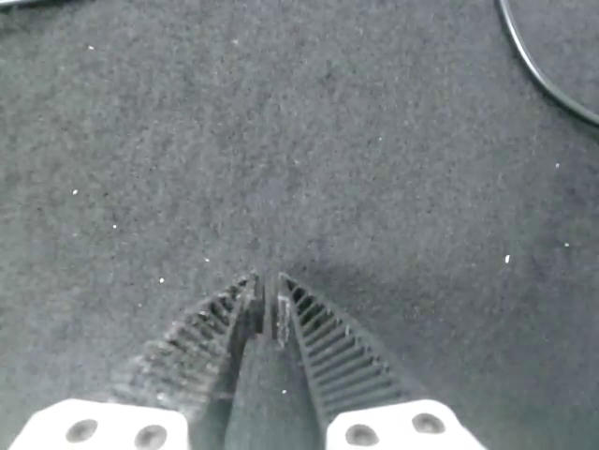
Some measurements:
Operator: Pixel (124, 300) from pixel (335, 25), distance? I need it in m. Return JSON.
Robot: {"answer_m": 0.112}
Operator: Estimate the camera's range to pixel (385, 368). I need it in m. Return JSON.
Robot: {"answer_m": 0.090}
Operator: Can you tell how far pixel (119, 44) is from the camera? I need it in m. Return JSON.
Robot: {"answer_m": 0.143}
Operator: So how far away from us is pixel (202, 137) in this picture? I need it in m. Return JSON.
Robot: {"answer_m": 0.141}
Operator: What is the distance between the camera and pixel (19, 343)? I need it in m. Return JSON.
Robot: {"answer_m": 0.134}
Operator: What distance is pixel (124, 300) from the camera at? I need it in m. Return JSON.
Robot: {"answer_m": 0.134}
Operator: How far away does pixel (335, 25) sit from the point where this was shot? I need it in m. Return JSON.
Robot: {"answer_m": 0.141}
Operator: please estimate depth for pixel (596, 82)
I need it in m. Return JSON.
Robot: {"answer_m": 0.142}
